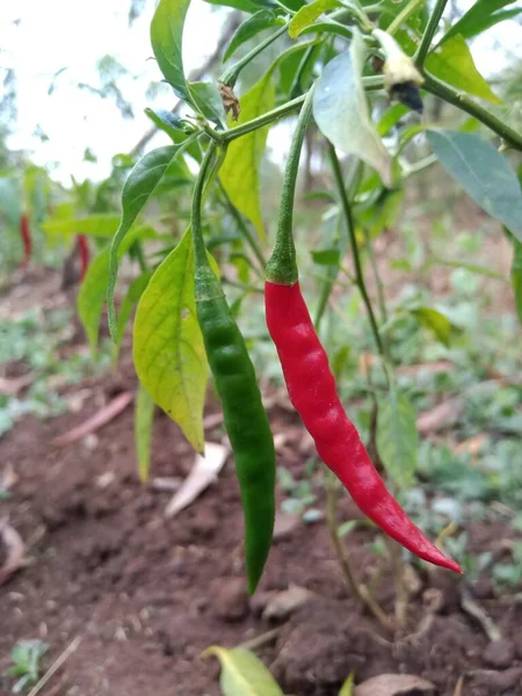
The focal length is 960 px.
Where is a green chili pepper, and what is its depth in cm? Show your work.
Position in the image: (237, 398)
Opposite edges: (209, 147), (254, 589)
Apparent size = √((254 − 209)² + (589 − 147)²) = 444 px
True size ≈ 12.2 cm
Depth = focal length × true size / apparent size = 960 × 12.2 / 444 = 26.4 cm
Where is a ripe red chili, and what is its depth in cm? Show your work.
Position in the image: (320, 381)
Opposite edges: (303, 106), (439, 565)
Apparent size = √((439 − 303)² + (565 − 106)²) = 479 px
True size ≈ 13.2 cm
Depth = focal length × true size / apparent size = 960 × 13.2 / 479 = 26.5 cm
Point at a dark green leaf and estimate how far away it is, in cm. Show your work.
Position in the image: (398, 437)
Opposite edges: (392, 388), (403, 485)
Apparent size = √((403 − 392)² + (485 − 388)²) = 98 px
True size ≈ 3.6 cm
Depth = focal length × true size / apparent size = 960 × 3.6 / 98 = 35.3 cm
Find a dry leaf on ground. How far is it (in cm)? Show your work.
Position in the image: (95, 420)
Opposite edges: (56, 446), (132, 396)
Apparent size = √((132 − 56)² + (446 − 396)²) = 91 px
True size ≈ 6.0 cm
Depth = focal length × true size / apparent size = 960 × 6.0 / 91 = 63.3 cm
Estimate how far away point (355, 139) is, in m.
0.205
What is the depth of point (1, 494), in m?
0.544
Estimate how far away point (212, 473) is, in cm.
52.5
